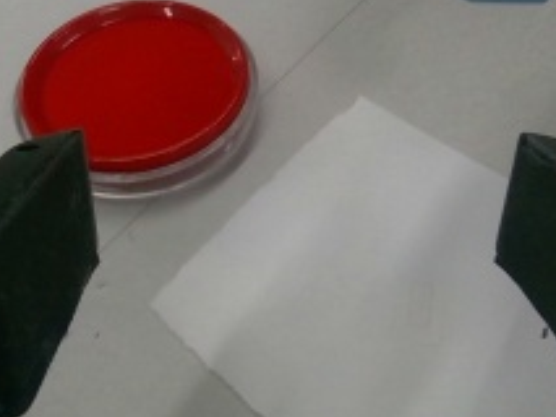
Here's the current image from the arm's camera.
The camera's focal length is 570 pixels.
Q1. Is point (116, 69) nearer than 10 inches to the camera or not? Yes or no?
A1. Yes

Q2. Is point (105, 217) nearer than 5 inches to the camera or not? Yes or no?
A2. No

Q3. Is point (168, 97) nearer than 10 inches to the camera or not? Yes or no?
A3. Yes

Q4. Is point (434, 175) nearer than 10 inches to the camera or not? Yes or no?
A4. Yes

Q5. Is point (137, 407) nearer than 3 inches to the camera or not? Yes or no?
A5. No

